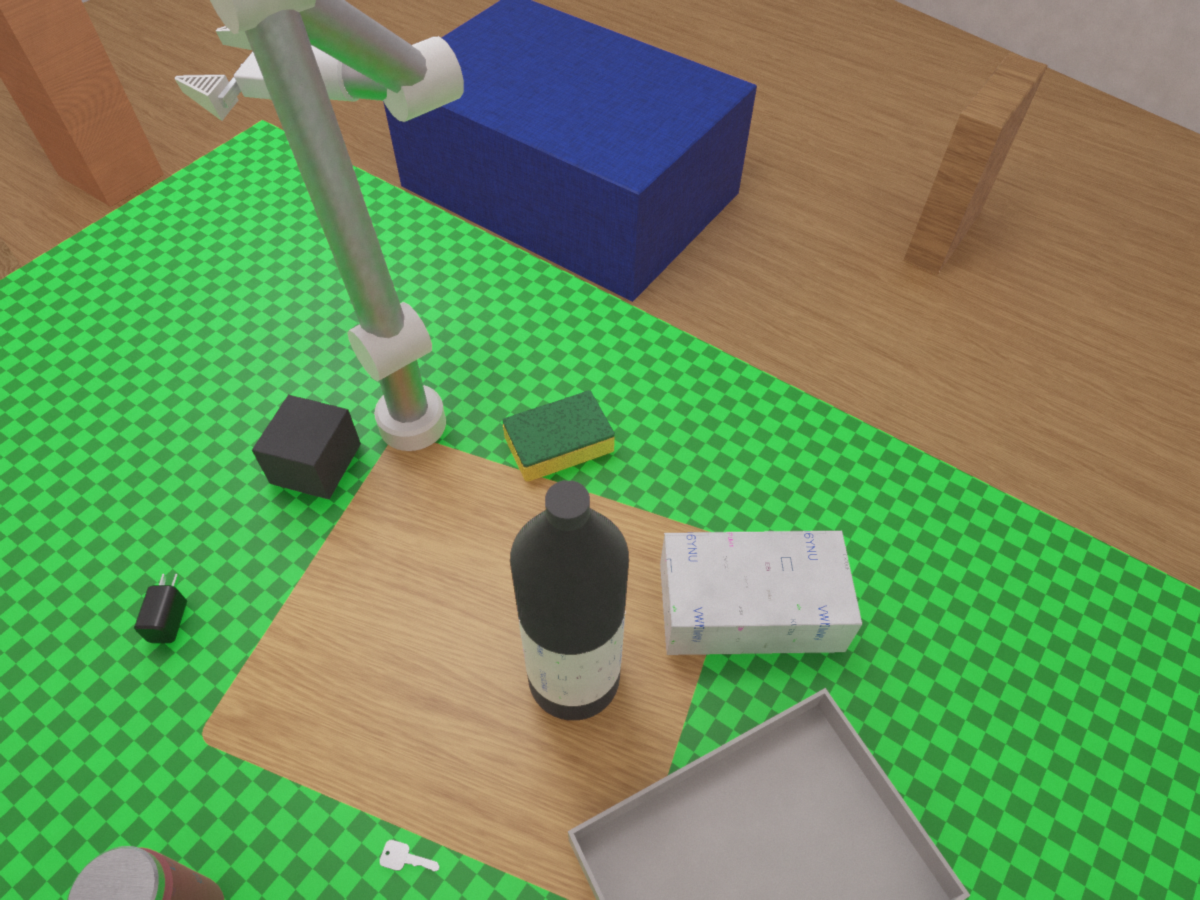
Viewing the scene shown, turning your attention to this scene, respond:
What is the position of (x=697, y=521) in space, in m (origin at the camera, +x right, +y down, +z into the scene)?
(0.105, 0.077, 0.918)

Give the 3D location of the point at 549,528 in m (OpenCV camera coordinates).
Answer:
(-0.034, 0.053, 0.576)

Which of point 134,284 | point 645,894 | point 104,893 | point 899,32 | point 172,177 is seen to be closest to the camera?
point 104,893

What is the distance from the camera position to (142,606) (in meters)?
0.812

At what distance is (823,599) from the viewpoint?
2.600 ft

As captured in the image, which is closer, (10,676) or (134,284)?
(10,676)

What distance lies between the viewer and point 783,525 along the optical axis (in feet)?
3.006

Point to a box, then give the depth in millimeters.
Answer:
(757, 593), 795 millimeters

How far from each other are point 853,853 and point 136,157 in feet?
9.080

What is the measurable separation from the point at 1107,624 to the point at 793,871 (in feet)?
1.353

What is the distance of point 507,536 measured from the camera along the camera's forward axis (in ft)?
2.966

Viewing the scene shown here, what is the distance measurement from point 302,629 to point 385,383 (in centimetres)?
26.2

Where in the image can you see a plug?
(161, 612)

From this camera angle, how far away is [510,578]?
87.5cm

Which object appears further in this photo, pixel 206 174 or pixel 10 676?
pixel 206 174

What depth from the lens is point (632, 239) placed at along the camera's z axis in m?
2.213

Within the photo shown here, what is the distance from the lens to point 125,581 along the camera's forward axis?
86.9 cm

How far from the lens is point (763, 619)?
780mm

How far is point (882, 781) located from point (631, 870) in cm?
22.7
